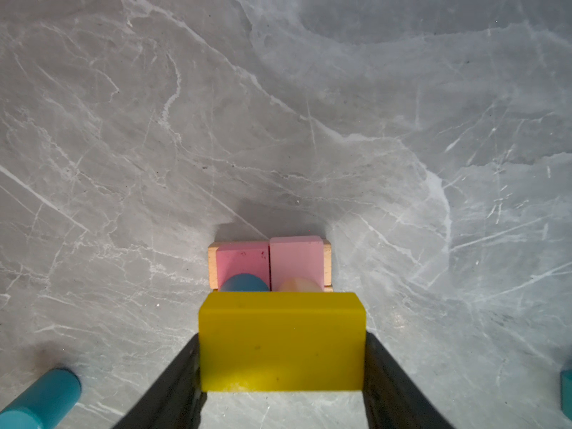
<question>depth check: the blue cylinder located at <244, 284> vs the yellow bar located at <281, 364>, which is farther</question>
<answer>The blue cylinder, by depth.</answer>
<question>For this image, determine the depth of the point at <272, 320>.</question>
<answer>It's about 3.3 inches away.</answer>
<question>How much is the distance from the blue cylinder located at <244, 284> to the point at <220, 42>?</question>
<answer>Just about 5.3 inches.</answer>
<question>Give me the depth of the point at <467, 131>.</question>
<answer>Maybe 6.1 inches.</answer>
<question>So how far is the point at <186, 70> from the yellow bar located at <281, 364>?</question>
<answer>Approximately 6.2 inches.</answer>
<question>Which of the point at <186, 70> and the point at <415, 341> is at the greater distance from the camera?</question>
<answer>The point at <415, 341>.</answer>
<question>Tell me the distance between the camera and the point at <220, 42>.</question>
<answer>About 5.7 inches from the camera.</answer>
